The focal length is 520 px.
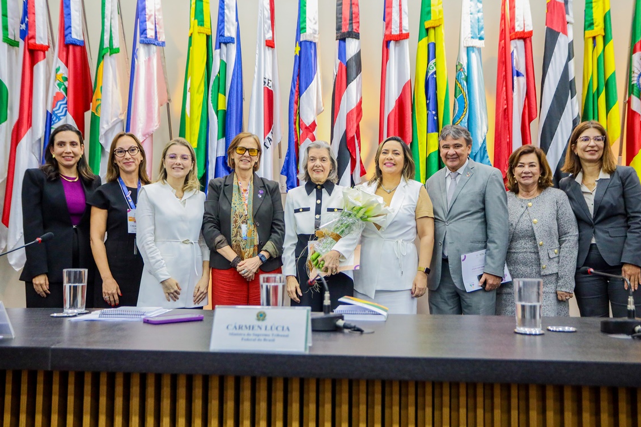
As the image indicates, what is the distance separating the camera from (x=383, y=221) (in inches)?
103

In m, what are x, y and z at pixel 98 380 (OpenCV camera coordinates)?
(-0.56, 0.43, 1.33)

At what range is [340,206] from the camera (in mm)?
2734

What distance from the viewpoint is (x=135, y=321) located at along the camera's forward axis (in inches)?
65.8

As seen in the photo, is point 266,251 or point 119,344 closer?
point 119,344

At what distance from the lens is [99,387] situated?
132 cm

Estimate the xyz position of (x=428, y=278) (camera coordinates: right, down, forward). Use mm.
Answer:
(584, 355, 2837)

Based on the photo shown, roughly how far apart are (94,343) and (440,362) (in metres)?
0.82

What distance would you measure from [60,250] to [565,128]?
3236 millimetres

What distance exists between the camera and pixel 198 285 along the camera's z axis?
2824mm

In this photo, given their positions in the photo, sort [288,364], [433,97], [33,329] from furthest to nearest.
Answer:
[433,97]
[33,329]
[288,364]

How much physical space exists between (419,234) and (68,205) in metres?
1.91

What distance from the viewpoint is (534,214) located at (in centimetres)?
276

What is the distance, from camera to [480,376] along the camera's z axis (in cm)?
113

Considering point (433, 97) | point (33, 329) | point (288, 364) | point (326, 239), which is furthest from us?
point (433, 97)

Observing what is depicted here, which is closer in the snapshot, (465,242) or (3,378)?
(3,378)

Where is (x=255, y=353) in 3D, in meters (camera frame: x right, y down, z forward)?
(-0.15, 0.32, 1.20)

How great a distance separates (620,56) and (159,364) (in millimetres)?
4068

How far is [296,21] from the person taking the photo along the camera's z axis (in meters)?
4.18

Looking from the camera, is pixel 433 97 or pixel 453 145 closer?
pixel 453 145

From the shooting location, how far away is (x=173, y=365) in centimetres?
119

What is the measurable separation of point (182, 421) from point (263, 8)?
325cm

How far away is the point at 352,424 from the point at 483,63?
11.3 ft
